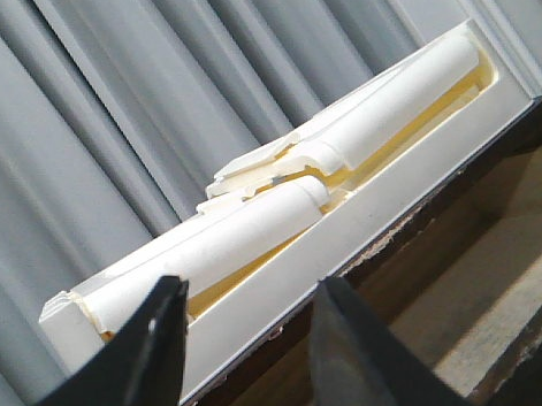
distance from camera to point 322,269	311 mm.
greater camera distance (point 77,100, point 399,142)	Point 77,100.
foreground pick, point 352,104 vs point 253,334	Point 253,334.
